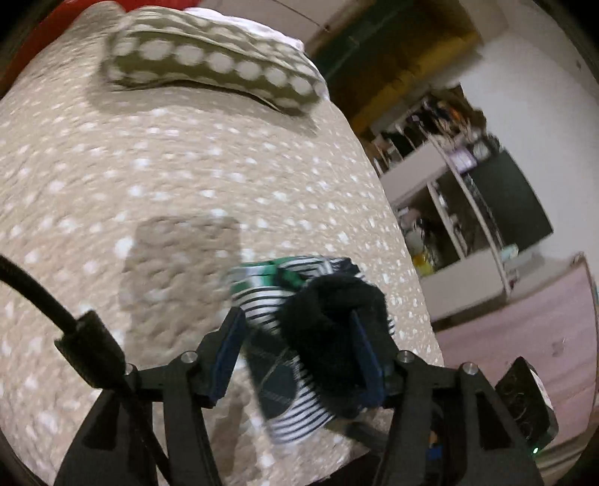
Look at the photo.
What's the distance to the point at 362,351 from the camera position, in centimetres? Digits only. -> 9.0
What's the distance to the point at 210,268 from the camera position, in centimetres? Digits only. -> 18.4
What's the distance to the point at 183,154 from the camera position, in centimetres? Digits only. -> 21.3
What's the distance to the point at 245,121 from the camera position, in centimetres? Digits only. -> 30.2
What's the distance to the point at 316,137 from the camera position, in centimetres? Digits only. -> 40.6
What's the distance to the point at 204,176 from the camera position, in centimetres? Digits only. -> 21.9
